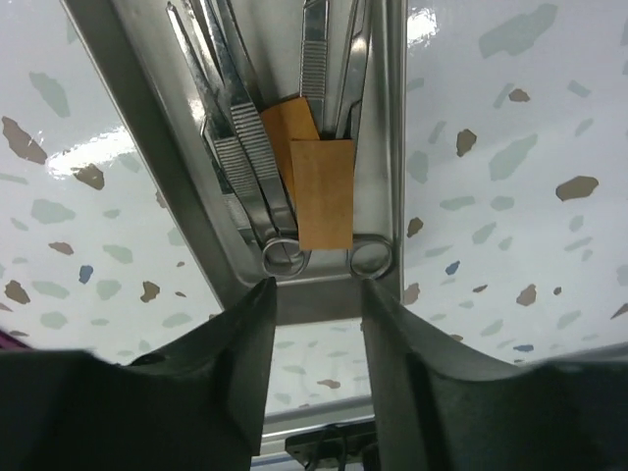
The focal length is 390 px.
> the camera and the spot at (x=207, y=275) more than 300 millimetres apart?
No.
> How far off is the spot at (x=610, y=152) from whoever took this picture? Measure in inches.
6.6 inches.
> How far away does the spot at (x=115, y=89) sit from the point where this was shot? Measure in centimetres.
11.5 centimetres.
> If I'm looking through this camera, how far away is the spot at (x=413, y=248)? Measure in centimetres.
20.3 centimetres.
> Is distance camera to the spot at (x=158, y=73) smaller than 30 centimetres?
Yes.
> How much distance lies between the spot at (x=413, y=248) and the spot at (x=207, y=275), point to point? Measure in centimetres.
10.5 centimetres.
